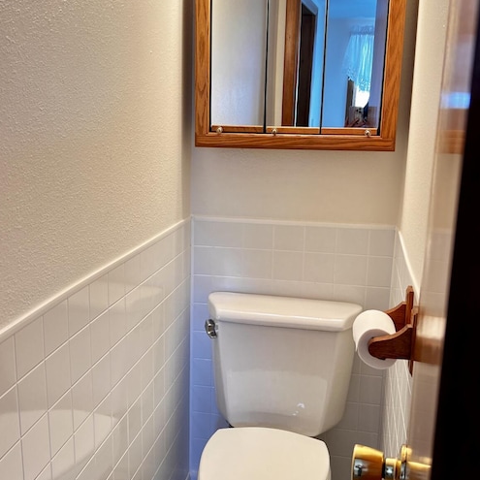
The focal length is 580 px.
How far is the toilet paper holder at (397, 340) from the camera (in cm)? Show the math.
Endpoints: (410, 285), (403, 360)
Real span ≈ 11.6 cm
Span in pixels = √((410 - 403)² + (360 - 285)²) = 75 px
Depth = focal length · real span / span in pixels = 580 · 11.6 / 75 = 89.7 cm
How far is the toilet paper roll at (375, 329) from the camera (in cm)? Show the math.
Endpoints: (373, 309), (373, 368)
Real span ≈ 10.3 cm
Span in pixels = 368 - 309 = 59 px
Depth = focal length · real span / span in pixels = 580 · 10.3 / 59 = 101.3 cm
